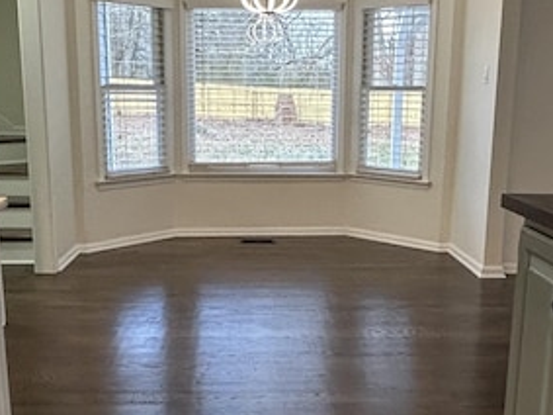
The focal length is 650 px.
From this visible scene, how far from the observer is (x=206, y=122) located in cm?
561

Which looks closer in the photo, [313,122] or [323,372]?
[323,372]

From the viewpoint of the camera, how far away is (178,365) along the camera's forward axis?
9.99ft

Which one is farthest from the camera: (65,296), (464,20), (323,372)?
(464,20)

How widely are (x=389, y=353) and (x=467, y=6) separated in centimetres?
290

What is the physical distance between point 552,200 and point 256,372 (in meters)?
1.65

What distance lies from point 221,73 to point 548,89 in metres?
2.58

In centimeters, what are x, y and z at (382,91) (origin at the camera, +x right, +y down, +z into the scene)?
(88, -96, 543)

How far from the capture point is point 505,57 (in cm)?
426

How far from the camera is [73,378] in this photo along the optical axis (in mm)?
2884

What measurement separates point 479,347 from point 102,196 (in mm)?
3133

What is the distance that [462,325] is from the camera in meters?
3.57

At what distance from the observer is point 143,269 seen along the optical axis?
465cm

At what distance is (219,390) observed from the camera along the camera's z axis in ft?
9.13

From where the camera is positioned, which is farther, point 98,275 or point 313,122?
point 313,122

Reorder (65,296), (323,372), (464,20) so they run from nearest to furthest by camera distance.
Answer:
(323,372) < (65,296) < (464,20)

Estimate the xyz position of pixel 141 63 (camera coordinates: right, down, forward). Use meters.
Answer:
(-1.08, -1.15, 5.28)

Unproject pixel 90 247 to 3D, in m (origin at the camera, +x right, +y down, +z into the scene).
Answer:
(-1.45, 0.32, 5.09)

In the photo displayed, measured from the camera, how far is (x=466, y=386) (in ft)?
9.28

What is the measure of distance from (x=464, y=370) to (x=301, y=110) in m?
3.16

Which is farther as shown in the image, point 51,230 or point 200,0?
point 200,0

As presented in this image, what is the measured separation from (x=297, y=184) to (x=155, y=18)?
1810 millimetres

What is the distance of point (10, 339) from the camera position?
131 inches
